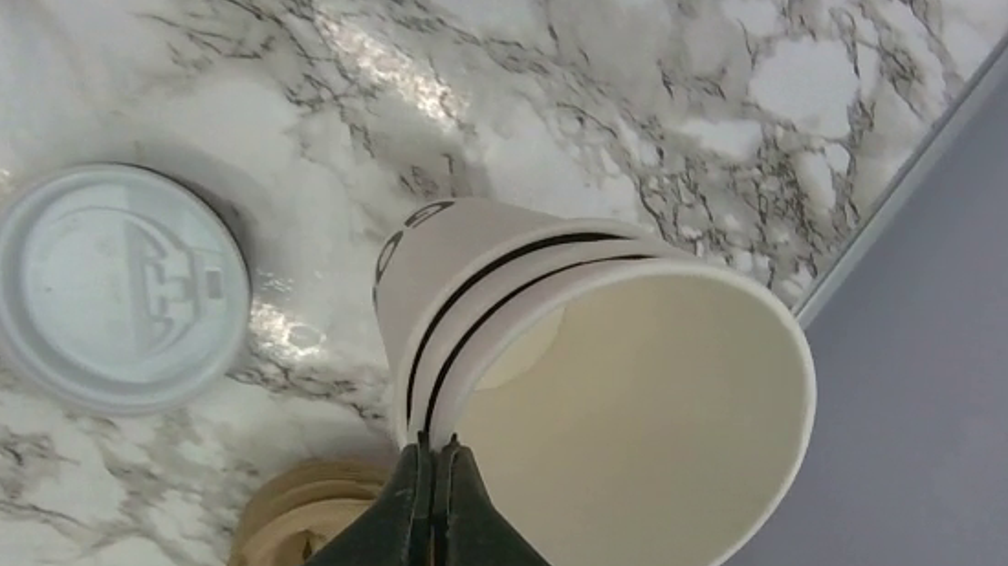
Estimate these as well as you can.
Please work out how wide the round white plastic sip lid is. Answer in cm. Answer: 9.3
